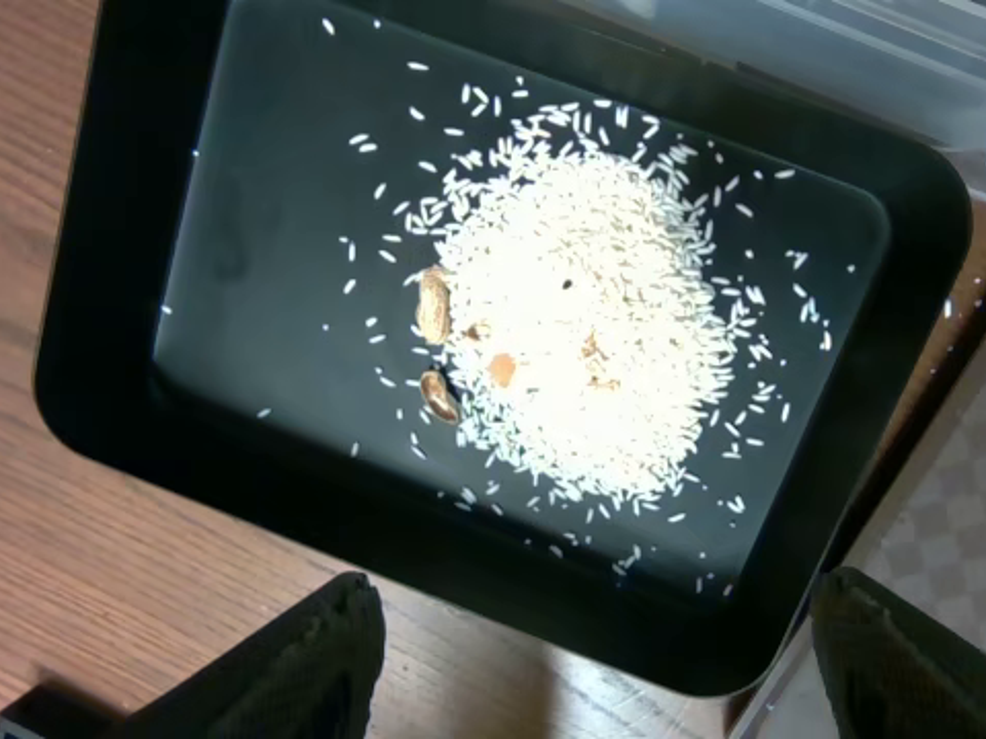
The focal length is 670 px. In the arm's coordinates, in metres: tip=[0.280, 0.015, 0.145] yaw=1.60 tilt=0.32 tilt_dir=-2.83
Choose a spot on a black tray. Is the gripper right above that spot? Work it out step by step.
Black tray: at (159, 380)
Where the gripper would land: (625, 401)
Gap right in the image ≈ -0.188 m
Gap up in the image ≈ 0.000 m
Image right, in the arm's axes = (cos(yaw), sin(yaw)) = (cos(1.60), sin(1.60)) = (-0.029, 1.000)
Image up, in the arm's axes = (-sin(yaw), cos(yaw)) = (-1.000, -0.029)
Move = gap right * image right + gap up * image up = -0.188 * (-0.029, 1.000) + 0.000 * (-1.000, -0.029) = (0.005, -0.188) m
New position = tip + move = (0.280, 0.015) + (0.005, -0.188) = (0.285, -0.173) m
Distance to move = sqrt(0.005^2 + (-0.188)^2) = 0.188 m
Lined up (within 0.02 m)? 0.188 >= 0.02, so no
